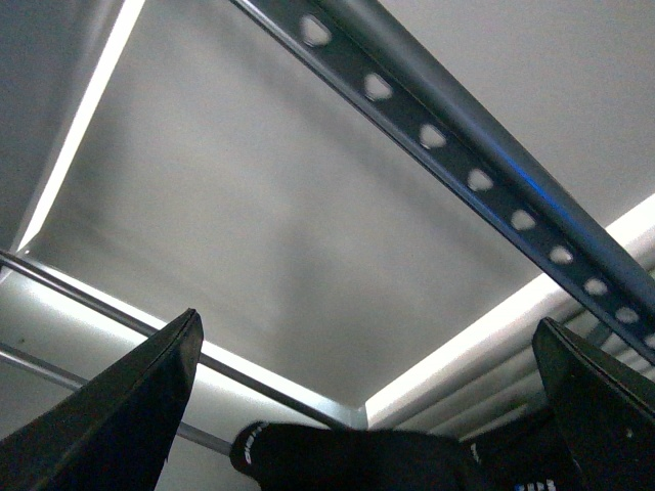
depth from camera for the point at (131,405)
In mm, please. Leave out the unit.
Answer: 71
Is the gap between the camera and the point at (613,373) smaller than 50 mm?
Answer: nope
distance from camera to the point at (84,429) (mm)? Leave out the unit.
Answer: 63
